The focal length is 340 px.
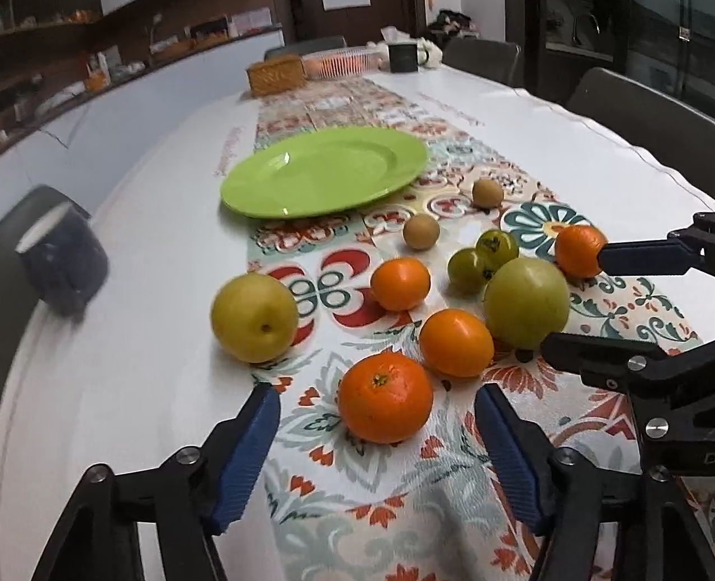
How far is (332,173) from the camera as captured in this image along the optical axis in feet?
1.148

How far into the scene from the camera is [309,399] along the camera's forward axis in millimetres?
173

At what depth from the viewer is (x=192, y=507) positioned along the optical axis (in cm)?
5.8

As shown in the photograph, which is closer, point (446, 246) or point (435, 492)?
point (435, 492)

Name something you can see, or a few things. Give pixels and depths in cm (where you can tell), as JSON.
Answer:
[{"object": "dark blue mug", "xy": [61, 267]}, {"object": "yellow pear", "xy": [254, 317], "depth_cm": 16.7}, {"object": "empty green plate", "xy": [325, 177], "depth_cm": 34.5}]

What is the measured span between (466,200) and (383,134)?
0.523 ft

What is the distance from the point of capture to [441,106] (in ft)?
1.763

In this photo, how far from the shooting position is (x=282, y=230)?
11.46 inches

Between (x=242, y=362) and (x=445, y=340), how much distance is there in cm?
11.9

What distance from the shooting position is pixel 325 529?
0.403 ft

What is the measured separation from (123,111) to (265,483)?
1.903m

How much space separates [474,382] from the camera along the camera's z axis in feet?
0.545

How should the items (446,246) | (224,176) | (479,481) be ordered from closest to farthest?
(479,481) → (446,246) → (224,176)

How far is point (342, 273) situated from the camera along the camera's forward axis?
9.47 inches

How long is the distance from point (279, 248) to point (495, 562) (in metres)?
0.255

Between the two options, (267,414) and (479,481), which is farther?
(479,481)

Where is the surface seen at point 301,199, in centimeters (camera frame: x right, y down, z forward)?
(-5.3, -8.5, 31.5)

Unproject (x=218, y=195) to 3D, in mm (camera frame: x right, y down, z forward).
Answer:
(-165, -111, 372)
